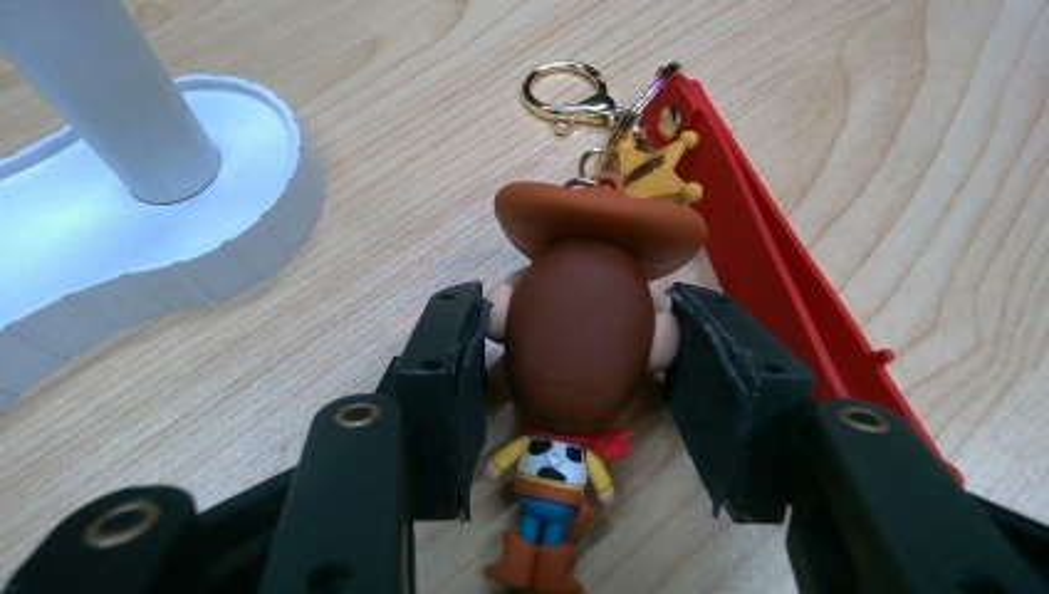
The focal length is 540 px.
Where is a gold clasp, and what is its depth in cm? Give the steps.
Pixel: (595, 112)
Opposite edges: (527, 104), (604, 89)
Apparent size = sqrt((604 - 527)^2 + (104 - 89)^2) = 78 px
Actual size: about 2.3 cm
Distance from the camera = focal length * actual size / apparent size = 540 * 2.3 / 78 = 15.9 cm
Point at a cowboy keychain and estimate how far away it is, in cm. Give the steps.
Pixel: (607, 228)
Opposite edges: (491, 322), (676, 332)
Apparent size = sqrt((676 - 491)^2 + (332 - 322)^2) = 185 px
Actual size: about 3.0 cm
Distance from the camera = focal length * actual size / apparent size = 540 * 3.0 / 185 = 8.8 cm
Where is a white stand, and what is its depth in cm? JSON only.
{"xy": [162, 201], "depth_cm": 11.6}
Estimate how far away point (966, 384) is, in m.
0.11
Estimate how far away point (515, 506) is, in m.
0.10
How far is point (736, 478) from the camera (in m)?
0.07
